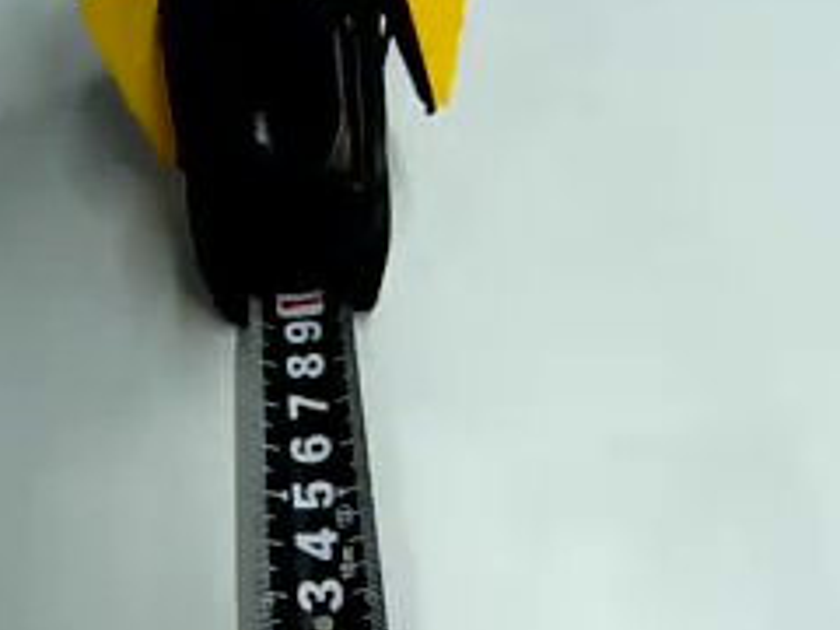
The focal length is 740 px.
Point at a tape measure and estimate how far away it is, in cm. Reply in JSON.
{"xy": [313, 547], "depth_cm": 13.4}
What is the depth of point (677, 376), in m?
0.161
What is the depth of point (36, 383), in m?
0.167
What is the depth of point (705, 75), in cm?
22.7
